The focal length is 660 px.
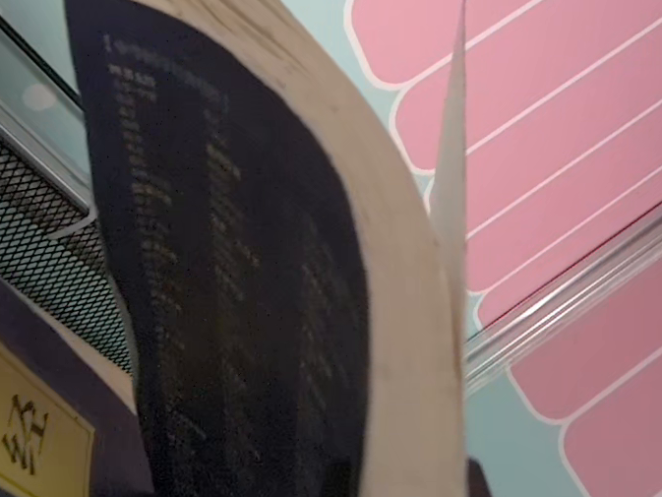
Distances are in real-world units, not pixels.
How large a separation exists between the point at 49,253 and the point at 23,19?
0.133m

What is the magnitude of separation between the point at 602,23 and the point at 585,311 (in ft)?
1.187

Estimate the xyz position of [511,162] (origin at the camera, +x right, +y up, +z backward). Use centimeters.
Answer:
(17.7, 7.9, -62.0)

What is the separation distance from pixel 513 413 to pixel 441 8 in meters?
0.475

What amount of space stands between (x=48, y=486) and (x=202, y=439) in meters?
0.042

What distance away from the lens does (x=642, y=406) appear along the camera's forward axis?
2.359ft

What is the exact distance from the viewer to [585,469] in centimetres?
71.9

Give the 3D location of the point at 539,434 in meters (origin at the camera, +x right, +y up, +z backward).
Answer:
(0.235, -0.187, -0.754)

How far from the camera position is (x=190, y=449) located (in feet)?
0.695

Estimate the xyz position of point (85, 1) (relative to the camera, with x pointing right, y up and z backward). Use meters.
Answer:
(-0.043, 0.042, -0.117)

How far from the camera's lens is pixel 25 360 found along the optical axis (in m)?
0.209

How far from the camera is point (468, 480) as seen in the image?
0.079 m

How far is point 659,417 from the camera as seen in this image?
70.8 cm

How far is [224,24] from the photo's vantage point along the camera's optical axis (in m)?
0.106

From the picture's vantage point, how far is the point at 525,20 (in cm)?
51.0

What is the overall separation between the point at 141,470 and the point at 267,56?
0.604 feet

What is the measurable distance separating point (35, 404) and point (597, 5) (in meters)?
0.508

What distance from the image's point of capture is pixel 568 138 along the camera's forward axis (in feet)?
2.068
